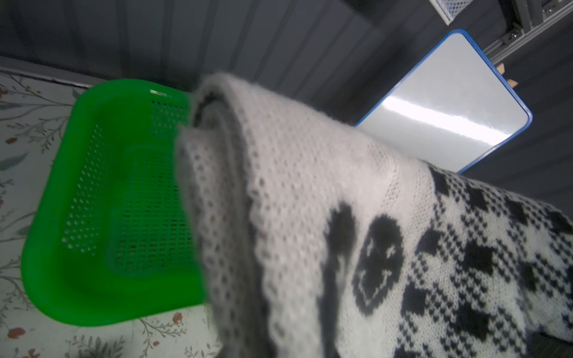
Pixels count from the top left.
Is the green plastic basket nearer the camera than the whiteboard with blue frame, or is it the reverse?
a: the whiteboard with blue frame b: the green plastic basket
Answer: b
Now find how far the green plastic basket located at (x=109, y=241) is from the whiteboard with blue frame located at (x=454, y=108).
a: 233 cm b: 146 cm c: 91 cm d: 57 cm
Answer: d
